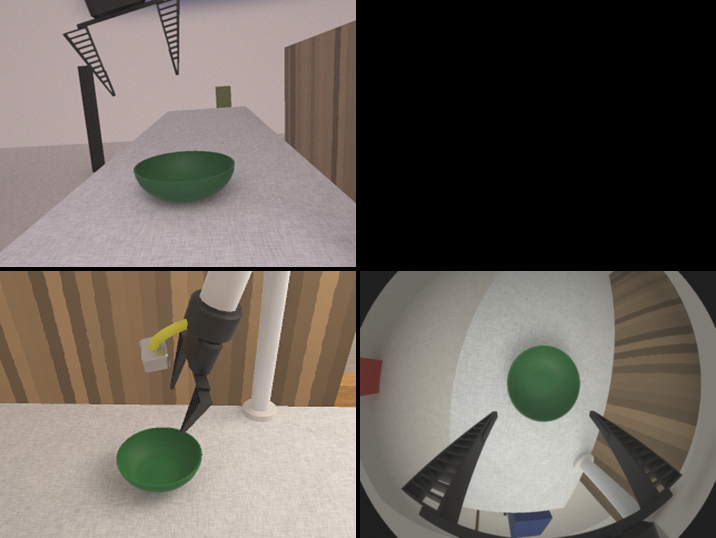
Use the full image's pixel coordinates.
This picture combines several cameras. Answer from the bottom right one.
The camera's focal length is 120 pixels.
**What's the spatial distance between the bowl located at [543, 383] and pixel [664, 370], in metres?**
0.566 m

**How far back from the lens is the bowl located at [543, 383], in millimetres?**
323 mm

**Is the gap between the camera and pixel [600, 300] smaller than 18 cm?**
nope

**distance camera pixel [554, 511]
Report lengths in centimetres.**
168.2 cm

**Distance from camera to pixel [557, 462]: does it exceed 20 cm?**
yep

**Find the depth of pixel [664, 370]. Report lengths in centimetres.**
30.9 cm

